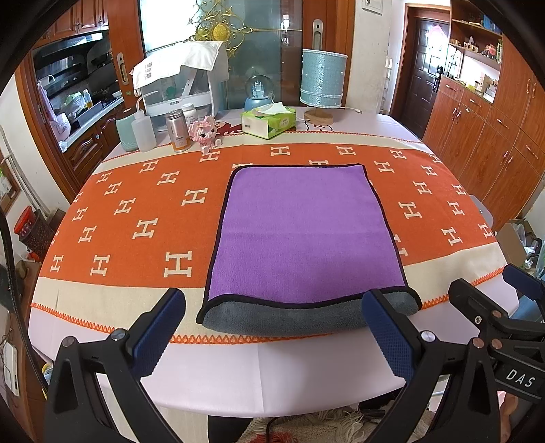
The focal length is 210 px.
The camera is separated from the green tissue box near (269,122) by 50.7cm.
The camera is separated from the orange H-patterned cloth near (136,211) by 37.7cm.
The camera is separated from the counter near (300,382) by 19.3cm.
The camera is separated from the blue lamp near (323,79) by 50.4cm.
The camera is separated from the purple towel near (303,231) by 33.4cm.
